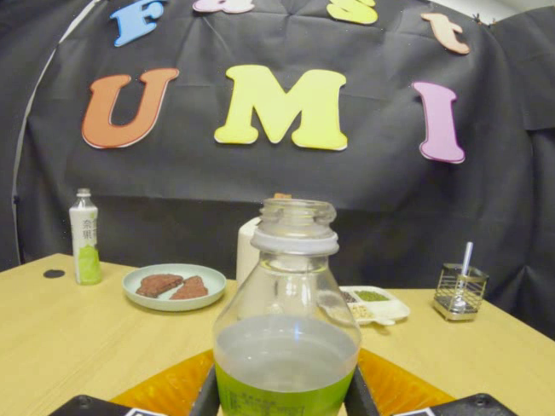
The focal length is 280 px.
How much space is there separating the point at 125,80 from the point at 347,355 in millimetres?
968

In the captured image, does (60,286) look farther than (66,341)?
Yes

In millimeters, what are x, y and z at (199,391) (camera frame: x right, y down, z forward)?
(-33, 87, 86)

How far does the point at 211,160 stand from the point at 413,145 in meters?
0.546

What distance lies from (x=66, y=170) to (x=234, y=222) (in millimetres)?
582

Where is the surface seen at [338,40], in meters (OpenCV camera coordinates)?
(0.190, -0.633, 0.711)

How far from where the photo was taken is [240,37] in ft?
2.344

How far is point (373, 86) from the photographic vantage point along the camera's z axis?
697 millimetres

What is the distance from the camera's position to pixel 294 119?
69.3 centimetres

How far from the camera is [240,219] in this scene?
2.187 feet

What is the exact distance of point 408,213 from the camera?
0.674 m

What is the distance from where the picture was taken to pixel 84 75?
68.1 cm

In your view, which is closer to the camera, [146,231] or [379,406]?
[379,406]

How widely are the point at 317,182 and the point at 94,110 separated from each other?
0.746 metres

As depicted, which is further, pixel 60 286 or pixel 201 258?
pixel 201 258

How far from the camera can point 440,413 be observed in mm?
52

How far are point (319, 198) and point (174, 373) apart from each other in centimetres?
60.7

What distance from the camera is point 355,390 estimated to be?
89 millimetres

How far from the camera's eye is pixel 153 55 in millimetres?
706

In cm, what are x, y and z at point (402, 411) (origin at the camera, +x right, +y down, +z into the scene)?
(4.6, 8.3, 6.4)

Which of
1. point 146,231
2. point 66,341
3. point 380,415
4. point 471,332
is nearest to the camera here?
point 380,415

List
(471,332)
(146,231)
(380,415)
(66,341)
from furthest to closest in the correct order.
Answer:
(146,231) → (471,332) → (66,341) → (380,415)

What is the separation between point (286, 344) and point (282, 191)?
1.964 feet
